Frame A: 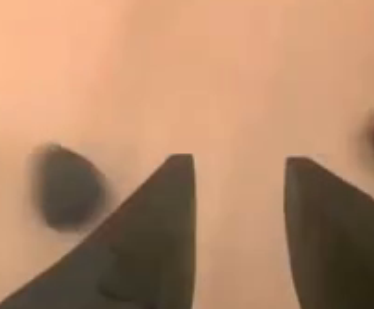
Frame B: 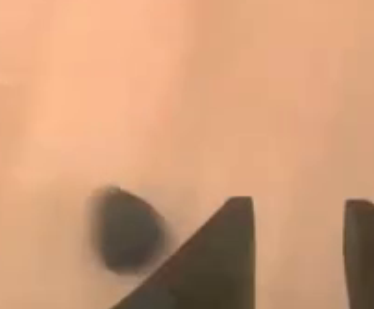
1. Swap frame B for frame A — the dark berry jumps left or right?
left
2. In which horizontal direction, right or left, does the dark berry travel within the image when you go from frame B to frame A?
left
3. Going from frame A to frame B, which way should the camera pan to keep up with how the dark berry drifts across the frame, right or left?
right
